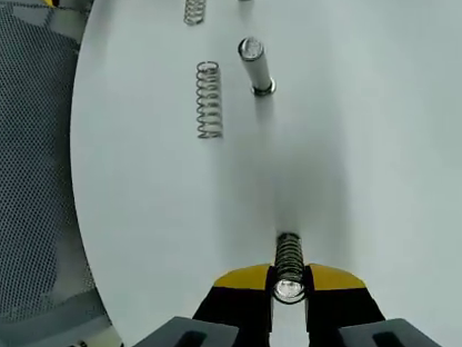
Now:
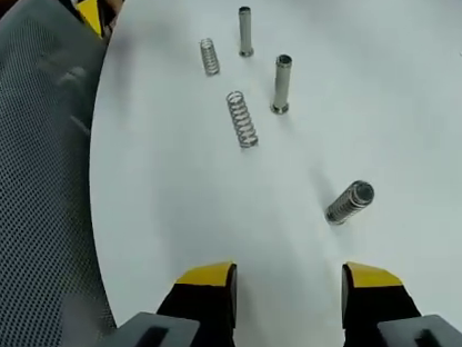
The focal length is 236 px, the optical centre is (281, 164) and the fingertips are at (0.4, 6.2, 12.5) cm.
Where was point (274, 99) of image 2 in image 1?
[255, 79]
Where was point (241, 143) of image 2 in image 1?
[199, 131]
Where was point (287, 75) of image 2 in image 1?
[262, 64]
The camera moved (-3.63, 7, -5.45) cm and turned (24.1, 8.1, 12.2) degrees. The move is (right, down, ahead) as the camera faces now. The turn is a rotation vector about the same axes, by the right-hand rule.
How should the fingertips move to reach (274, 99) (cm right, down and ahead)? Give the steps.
In image 1: (255, 79)
Lens distortion: small
With the camera's turn undone = (255, 79) rotated by (-24.1, -8.1, -12.2) degrees = (216, 191)
Disparity in y = 191 - 99 = 92 px
Pixels from centre = 191 - 164 = 27 px
Depth = (focal length * move down - pixels from centre * move ahead) / disparity = (236 * 7 - 27 * (-5.45)) / 92 = (1652 - (-147.15)) / 92 = 1799.15 / 92 = 19.6 cm
Right of the camera = (x - centre x) * depth / focal length = (274 - 281) * 19.6 / 236 = -0.6 cm
Down from the camera = (y - centre y) * depth / focal length = (99 - 164) * 19.6 / 236 = -5.4 cm
From the fingertips = (right, down, depth) - fingertips = (-0.6, -5.4, 19.6) - (0.4, 6.2, 12.5) = (-1.0, -11.6, 7.1) cm
Between the fingers? no
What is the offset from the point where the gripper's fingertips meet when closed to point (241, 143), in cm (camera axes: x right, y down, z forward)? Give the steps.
In image 1: (199, 131)
Lens distortion: small
With the camera's turn undone = (199, 131) rotated by (-24.1, -8.1, -12.2) degrees = (160, 258)
Disparity in y = 258 - 143 = 115 px
Pixels from centre = 258 - 164 = 94 px
Depth = (focal length * move down - pixels from centre * move ahead) / disparity = (236 * 7 - 94 * (-5.45)) / 115 = (1652 - (-512.3)) / 115 = 2164.3 / 115 = 18.8 cm
Right of the camera = (x - centre x) * depth / focal length = (241 - 281) * 18.8 / 236 = -3.2 cm
Down from the camera = (y - centre y) * depth / focal length = (143 - 164) * 18.8 / 236 = -1.7 cm
From the fingertips = (right, down, depth) - fingertips = (-3.2, -1.7, 18.8) - (0.4, 6.2, 12.5) = (-3.6, -7.9, 6.3) cm
Between the fingers? no
